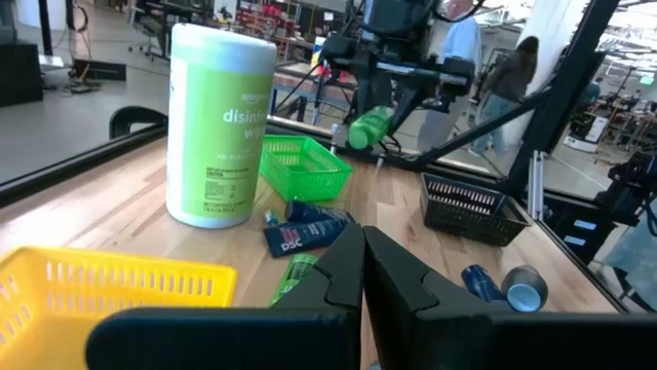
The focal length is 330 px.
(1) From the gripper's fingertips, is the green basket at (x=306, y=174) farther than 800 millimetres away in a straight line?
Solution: no
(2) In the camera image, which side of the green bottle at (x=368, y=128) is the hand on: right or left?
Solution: left
